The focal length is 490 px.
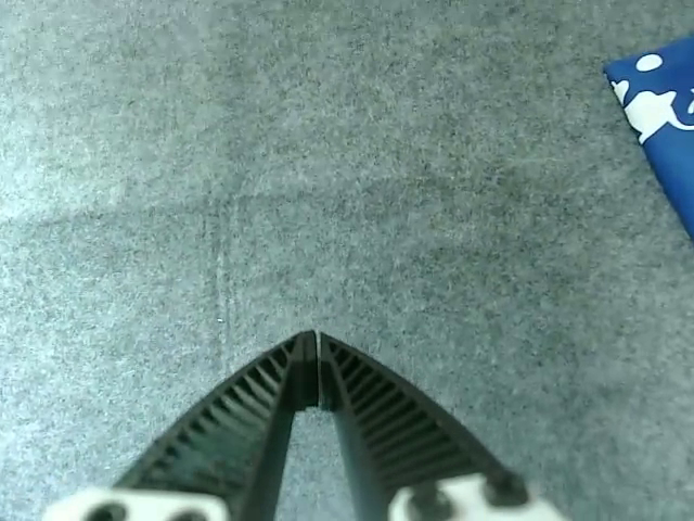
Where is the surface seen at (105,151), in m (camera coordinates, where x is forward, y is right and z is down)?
(0.320, -0.155, -0.072)

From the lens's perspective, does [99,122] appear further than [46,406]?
Yes

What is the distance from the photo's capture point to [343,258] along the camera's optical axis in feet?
0.935

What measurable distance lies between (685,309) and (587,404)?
71 mm

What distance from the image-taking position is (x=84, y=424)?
0.290 m

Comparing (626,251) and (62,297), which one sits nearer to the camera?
(626,251)

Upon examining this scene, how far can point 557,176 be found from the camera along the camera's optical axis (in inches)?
10.86

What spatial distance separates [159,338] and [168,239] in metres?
0.060

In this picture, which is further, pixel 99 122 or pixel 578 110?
pixel 99 122

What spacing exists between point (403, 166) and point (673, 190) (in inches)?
5.58

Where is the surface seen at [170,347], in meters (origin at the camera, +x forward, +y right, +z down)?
(0.290, -0.103, 0.050)

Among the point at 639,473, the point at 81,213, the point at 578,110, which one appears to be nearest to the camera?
the point at 639,473

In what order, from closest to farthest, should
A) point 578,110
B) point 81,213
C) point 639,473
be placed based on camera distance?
point 639,473 → point 578,110 → point 81,213

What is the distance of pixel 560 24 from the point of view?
0.292 metres

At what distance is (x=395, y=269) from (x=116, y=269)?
172mm

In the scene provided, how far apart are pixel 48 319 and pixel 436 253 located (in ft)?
0.790

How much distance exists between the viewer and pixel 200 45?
1.067ft

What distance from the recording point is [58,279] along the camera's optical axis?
309mm

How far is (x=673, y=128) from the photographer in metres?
0.254

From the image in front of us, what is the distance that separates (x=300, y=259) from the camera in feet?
0.947

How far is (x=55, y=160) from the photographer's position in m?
0.324

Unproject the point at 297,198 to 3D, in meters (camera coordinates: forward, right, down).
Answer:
(0.295, -0.028, -0.039)

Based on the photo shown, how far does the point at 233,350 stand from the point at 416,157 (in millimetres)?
155
